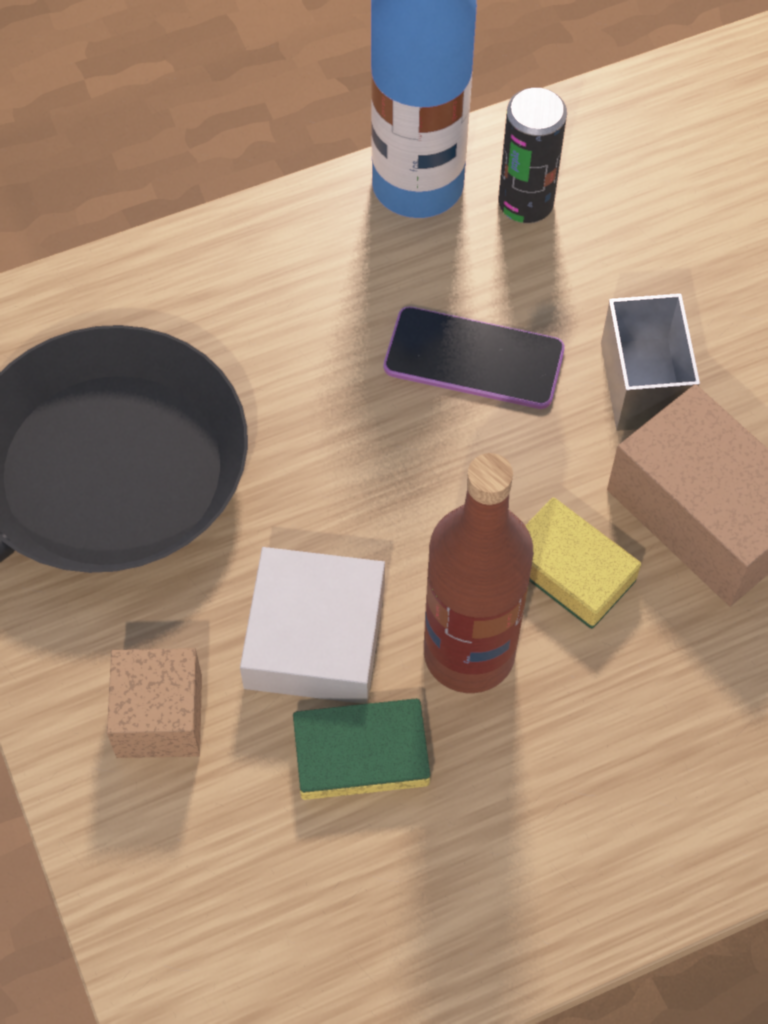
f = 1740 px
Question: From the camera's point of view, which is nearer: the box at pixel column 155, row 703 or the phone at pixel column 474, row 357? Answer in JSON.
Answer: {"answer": "box"}

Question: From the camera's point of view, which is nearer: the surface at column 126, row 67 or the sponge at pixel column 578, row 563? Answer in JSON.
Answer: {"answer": "sponge at pixel column 578, row 563"}

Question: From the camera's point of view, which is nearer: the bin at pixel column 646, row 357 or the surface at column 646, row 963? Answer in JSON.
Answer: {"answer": "surface at column 646, row 963"}

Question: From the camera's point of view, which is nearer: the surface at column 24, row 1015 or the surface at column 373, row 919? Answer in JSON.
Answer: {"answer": "surface at column 373, row 919"}

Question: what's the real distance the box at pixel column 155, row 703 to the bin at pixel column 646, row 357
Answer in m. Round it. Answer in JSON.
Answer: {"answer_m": 0.5}

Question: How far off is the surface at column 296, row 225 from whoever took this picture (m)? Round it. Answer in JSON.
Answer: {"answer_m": 1.6}

